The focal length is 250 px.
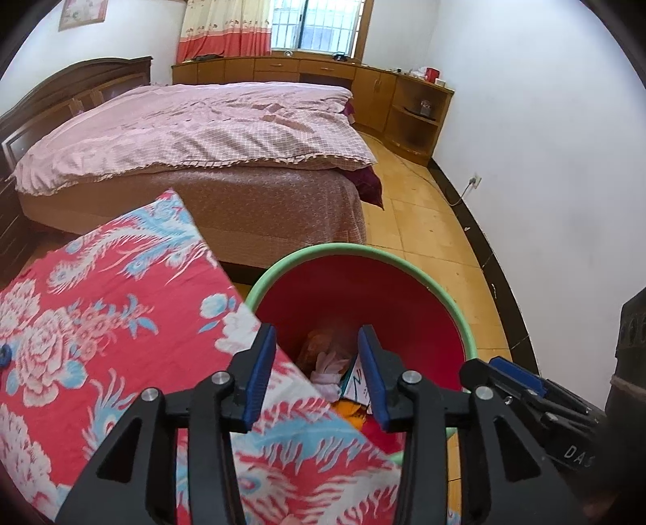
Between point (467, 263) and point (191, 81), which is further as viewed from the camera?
point (191, 81)

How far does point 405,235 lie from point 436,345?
104.3 cm

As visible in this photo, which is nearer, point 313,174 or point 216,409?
point 216,409

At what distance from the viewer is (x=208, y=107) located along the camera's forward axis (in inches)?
36.17

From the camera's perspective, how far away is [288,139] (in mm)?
573

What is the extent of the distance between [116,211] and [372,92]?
2.543 meters

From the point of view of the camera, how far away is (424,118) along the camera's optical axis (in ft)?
5.890

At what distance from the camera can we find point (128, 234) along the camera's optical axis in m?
0.236

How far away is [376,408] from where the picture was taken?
76 millimetres

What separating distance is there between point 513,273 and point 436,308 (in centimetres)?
100.0

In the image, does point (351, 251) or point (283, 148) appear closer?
point (351, 251)

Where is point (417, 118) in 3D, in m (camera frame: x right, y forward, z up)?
(0.870, 1.813, 1.337)

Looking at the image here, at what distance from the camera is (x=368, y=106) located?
2220 millimetres

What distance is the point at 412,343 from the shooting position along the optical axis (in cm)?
32.6

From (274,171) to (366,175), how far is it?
0.246 metres

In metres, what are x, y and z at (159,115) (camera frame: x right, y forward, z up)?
(-0.834, 0.904, 0.785)

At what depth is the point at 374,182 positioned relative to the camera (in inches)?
25.71

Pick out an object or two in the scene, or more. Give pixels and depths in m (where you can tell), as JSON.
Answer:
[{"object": "bin", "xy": [451, 306], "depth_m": 0.253}, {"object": "bed", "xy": [194, 137], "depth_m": 0.585}, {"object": "cloth-covered counter", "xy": [120, 323], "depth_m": 0.163}, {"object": "window", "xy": [315, 24]}]
